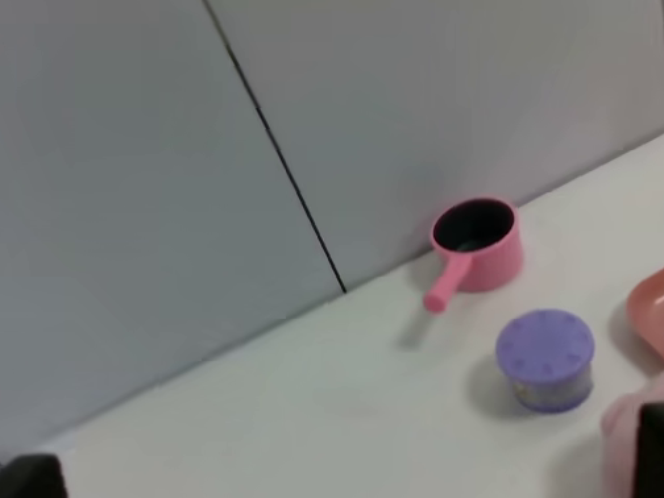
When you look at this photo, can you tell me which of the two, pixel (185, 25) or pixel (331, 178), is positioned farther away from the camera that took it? Pixel (331, 178)
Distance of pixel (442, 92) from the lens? 77.9cm
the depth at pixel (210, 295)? 81.6cm
